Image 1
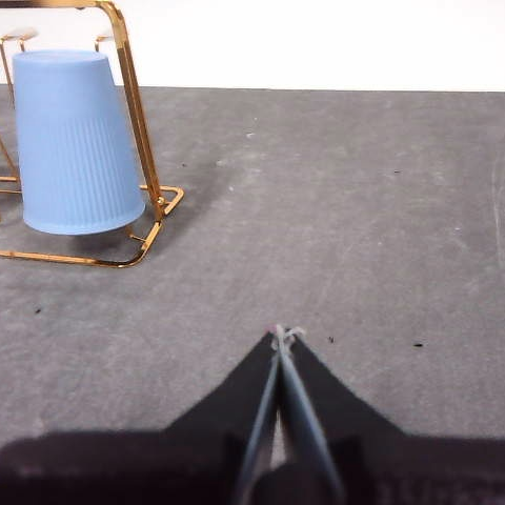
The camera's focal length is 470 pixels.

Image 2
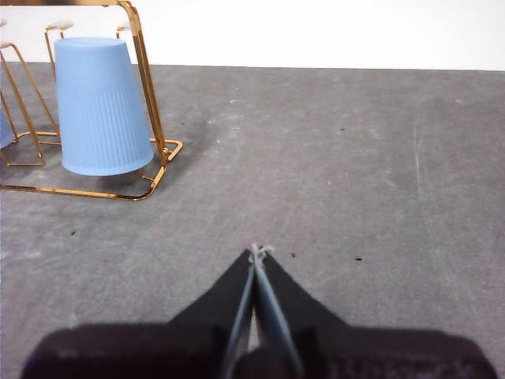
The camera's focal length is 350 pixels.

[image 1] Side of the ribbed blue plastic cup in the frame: left.
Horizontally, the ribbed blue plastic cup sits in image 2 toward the left.
